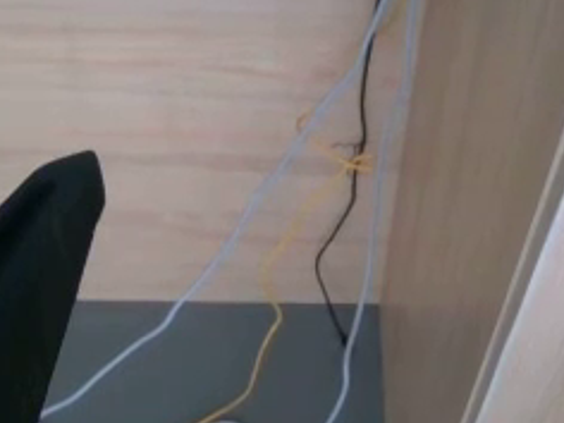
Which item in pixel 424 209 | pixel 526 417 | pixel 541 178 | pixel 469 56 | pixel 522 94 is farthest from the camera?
pixel 424 209

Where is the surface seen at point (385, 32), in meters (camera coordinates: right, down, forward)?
(0.105, -0.180, 0.790)

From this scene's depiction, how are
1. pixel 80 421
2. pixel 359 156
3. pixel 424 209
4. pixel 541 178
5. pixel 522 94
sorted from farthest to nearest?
pixel 80 421 > pixel 359 156 > pixel 424 209 > pixel 522 94 > pixel 541 178

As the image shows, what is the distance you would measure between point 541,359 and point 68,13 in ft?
1.903

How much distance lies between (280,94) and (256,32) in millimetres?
84

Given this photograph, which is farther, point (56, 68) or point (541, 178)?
point (56, 68)

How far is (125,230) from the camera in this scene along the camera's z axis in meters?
1.050

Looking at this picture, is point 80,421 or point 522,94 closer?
point 522,94

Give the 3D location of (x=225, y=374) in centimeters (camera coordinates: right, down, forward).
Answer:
(-7.4, 21.9, 106.5)

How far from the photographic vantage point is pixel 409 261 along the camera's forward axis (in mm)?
832

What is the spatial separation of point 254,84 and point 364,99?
12.0 cm

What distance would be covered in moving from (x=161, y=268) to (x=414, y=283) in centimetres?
43.1

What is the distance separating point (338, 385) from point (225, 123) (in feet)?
1.280

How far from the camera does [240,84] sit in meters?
0.864

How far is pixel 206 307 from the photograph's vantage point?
1.128 metres

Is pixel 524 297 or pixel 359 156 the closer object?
pixel 524 297

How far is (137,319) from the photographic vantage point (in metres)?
1.124

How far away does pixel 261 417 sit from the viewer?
1029 millimetres

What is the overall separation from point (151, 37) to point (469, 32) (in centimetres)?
37.6

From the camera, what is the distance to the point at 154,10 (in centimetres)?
80.2

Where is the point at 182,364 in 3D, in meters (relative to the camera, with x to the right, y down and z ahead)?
(-0.132, 0.207, 1.075)

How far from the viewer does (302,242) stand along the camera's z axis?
3.404 feet

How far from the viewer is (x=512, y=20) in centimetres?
46.1
